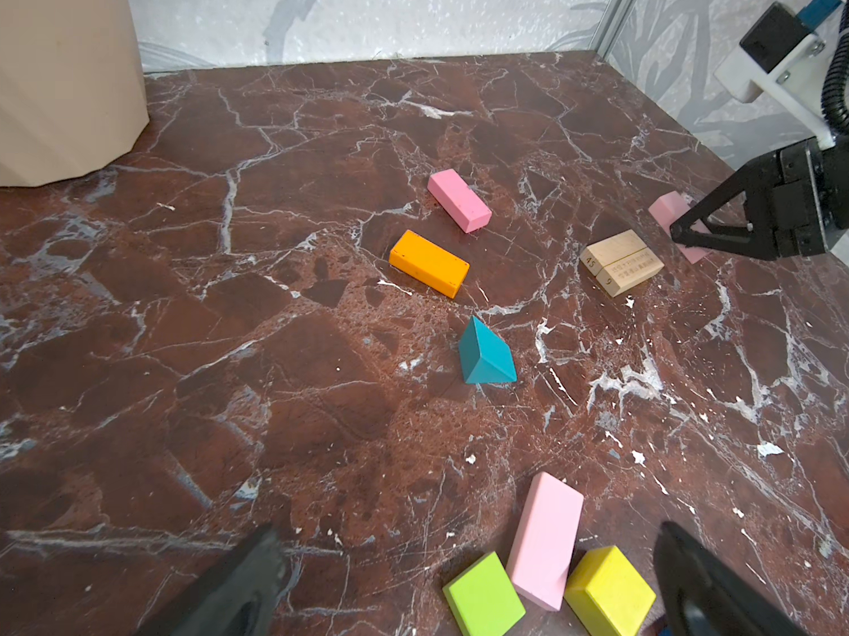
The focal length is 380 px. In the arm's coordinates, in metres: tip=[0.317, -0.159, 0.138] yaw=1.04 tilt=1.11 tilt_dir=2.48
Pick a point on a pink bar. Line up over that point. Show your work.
Pink bar: at (542, 549)
Spot straight below the gripper: (400, 585)
Gap right in the picture ~ 0.076 m
Gap up in the picture ~ 0.015 m
Picture right, in the arm's axes = (cos(yaw), sin(yaw)) = (cos(1.04), sin(1.04)) = (0.506, 0.862)
Picture up, in the arm's axes = (-sin(yaw), cos(yaw)) = (-0.862, 0.506)
Move = gap right * picture right + gap up * picture up = 0.076 * (0.506, 0.862) + 0.015 * (-0.862, 0.506) = (0.026, 0.073) m
Goal = tip + move = (0.317, -0.159) + (0.026, 0.073) = (0.343, -0.086) m
Length of the move = sqrt(0.026**2 + 0.073**2) = 0.077 m
Lined up already (within 0.02 m)? 0.077 >= 0.02, so no
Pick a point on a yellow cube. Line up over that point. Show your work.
Yellow cube: at (610, 596)
Spot straight below the gripper: (400, 585)
Gap right in the picture ~ 0.104 m
Gap up in the picture ~ -0.006 m
Picture right, in the arm's axes = (cos(yaw), sin(yaw)) = (cos(1.04), sin(1.04)) = (0.506, 0.862)
Picture up, in the arm's axes = (-sin(yaw), cos(yaw)) = (-0.862, 0.506)
Move = gap right * picture right + gap up * picture up = 0.104 * (0.506, 0.862) + (-0.006) * (-0.862, 0.506) = (0.058, 0.087) m
Goal = tip + move = (0.317, -0.159) + (0.058, 0.087) = (0.375, -0.072) m
Length of the move = sqrt(0.058**2 + 0.087**2) = 0.105 m
Lined up already (within 0.02 m)? 0.105 >= 0.02, so no
